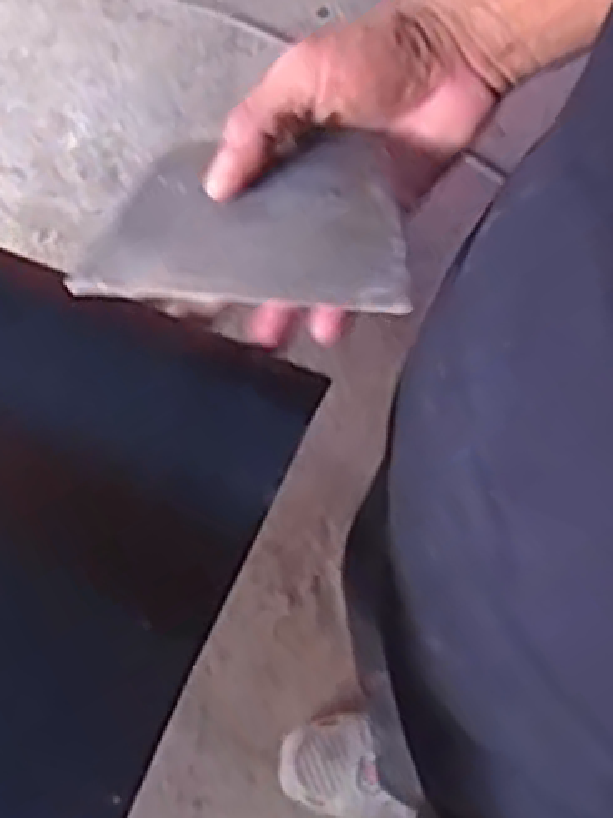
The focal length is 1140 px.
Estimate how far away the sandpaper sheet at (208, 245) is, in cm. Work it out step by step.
Edges: (64, 278), (410, 295)
Actual span ≈ 15.2 cm
Span in the image = sqrt((410 - 64)^2 + (295 - 278)^2) = 346 px
Depth = focal length * actual span / span in the image = 1140 * 15.2 / 346 = 50.1 cm
